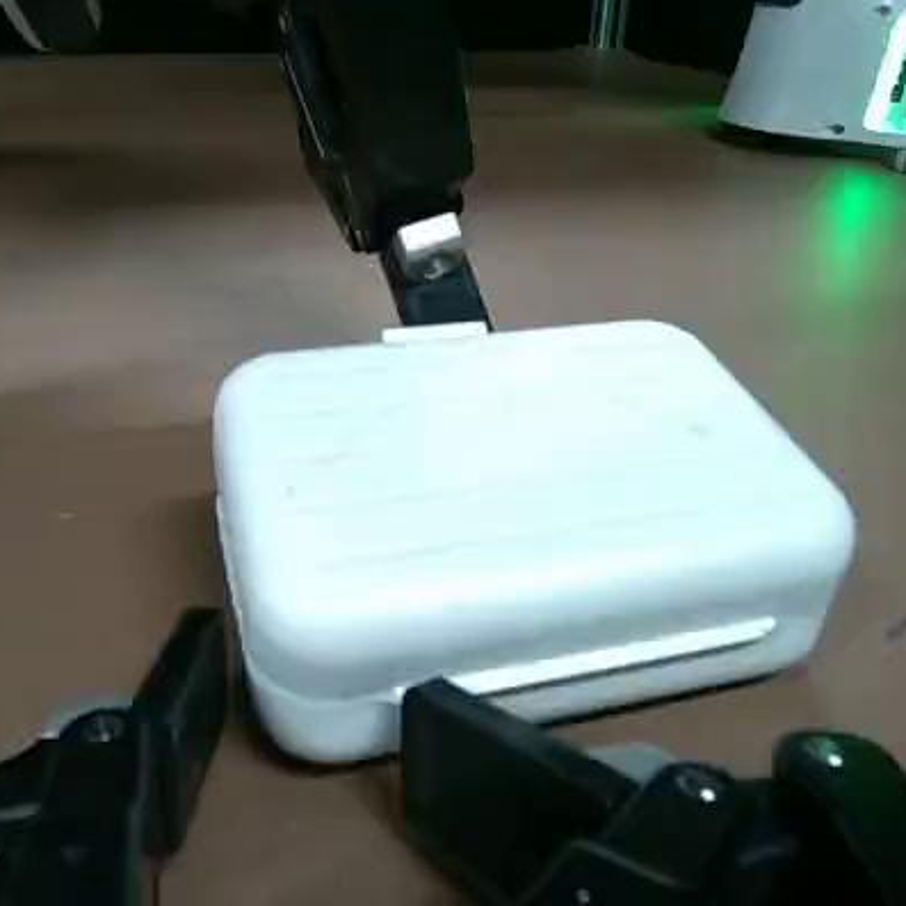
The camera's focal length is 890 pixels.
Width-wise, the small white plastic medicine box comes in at 10.4 centimetres.
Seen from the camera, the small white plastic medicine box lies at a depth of 14.4 centimetres.
